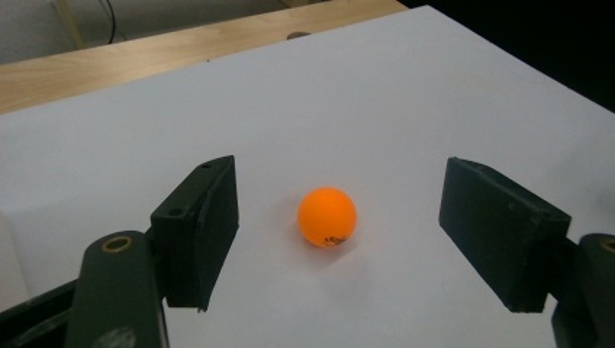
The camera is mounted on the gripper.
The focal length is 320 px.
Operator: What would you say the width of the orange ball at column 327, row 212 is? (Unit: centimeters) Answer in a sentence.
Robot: The orange ball at column 327, row 212 is roughly 3.7 centimeters across.
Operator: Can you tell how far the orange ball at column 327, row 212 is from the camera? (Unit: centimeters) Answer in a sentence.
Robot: Seen from the camera, the orange ball at column 327, row 212 lies at a depth of 20.0 centimeters.
